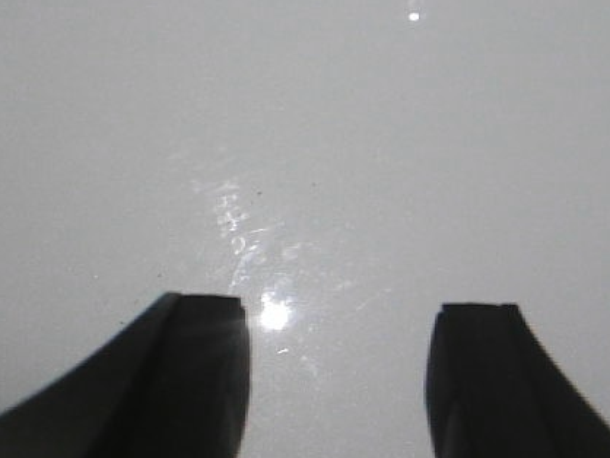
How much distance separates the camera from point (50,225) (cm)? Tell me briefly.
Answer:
In camera coordinates, point (50,225) has a depth of 39 cm.
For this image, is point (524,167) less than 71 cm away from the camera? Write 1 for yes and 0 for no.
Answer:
1
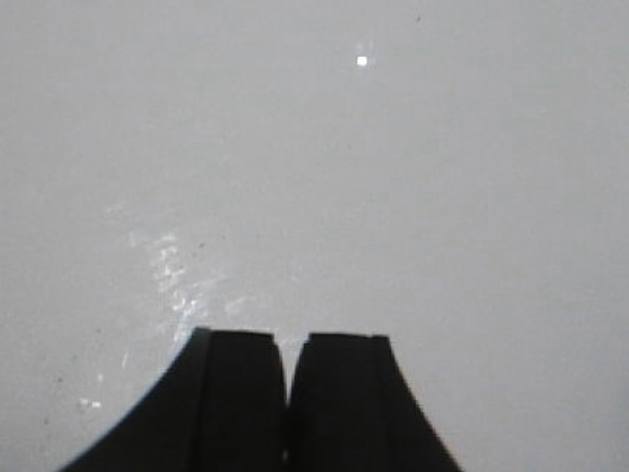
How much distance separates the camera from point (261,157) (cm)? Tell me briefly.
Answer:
In camera coordinates, point (261,157) has a depth of 45 cm.
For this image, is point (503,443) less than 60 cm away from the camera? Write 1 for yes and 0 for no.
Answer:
1
